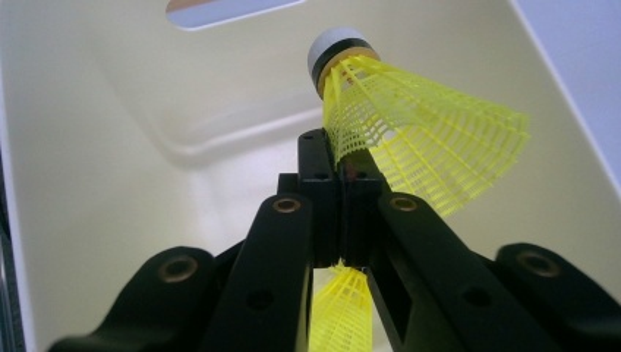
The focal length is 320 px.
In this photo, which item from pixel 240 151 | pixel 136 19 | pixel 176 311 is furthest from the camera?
pixel 240 151

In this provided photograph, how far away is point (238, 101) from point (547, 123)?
26.4 cm

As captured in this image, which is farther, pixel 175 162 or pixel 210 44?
pixel 175 162

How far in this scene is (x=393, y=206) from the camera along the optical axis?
78 mm

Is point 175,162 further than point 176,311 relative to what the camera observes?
Yes

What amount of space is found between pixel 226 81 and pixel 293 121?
2.39 inches

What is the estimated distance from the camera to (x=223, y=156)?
0.250 metres

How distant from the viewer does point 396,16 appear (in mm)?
289

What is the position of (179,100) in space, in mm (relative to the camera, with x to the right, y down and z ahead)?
(-91, -53, 221)

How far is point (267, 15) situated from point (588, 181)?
28.6 centimetres

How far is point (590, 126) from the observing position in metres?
0.275

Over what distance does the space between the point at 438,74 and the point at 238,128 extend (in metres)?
0.181

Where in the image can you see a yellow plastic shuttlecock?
[410, 132]

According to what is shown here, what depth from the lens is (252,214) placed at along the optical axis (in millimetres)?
240

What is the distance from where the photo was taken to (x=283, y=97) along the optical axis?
260 millimetres

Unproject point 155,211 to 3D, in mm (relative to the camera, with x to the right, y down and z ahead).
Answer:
(-111, 25, 227)

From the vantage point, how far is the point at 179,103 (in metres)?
0.223

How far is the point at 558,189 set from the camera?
10.26 inches
